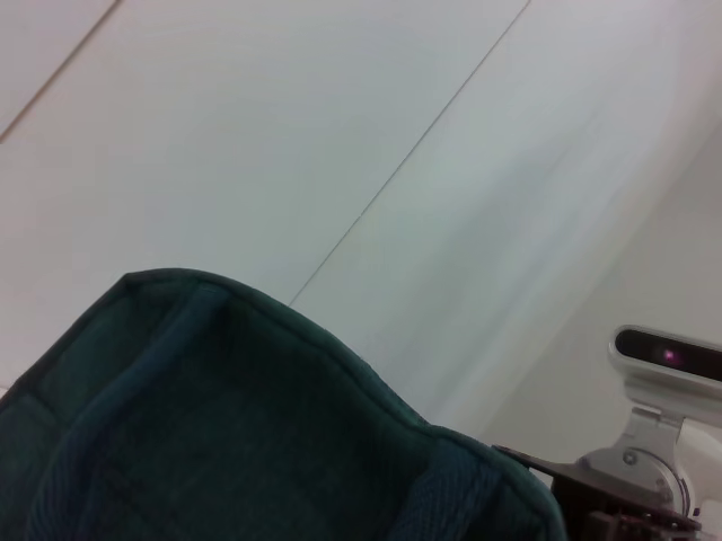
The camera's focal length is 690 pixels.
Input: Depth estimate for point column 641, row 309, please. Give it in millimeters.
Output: 1603 mm
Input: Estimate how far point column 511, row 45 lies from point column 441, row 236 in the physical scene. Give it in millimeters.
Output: 256 mm
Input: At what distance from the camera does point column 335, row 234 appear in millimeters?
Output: 728 mm
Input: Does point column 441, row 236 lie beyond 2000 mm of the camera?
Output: No
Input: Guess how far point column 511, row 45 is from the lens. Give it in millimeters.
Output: 761 mm
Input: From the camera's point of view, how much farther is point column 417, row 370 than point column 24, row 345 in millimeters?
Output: 607 mm
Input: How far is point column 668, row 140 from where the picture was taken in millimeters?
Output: 1388 mm
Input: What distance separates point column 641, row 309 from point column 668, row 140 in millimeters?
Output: 413 mm
